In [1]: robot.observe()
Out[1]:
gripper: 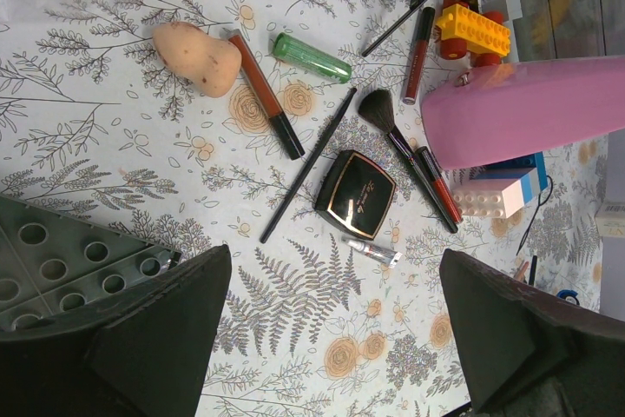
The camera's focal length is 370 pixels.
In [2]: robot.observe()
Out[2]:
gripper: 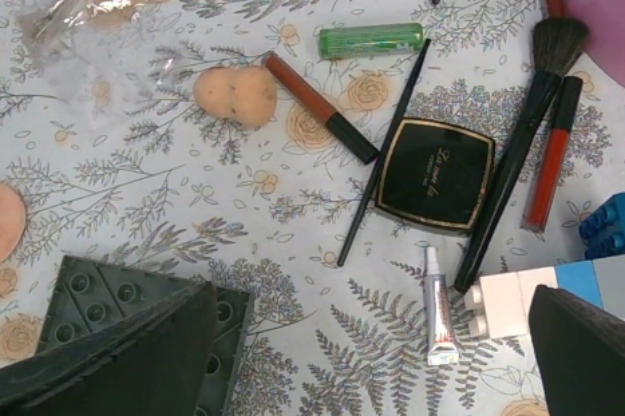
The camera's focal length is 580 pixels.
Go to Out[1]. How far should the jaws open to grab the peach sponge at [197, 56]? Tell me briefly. The peach sponge at [197, 56]: about 3.1 cm.
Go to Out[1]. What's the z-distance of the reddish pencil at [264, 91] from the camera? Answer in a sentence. I'd estimate 28.2 cm.
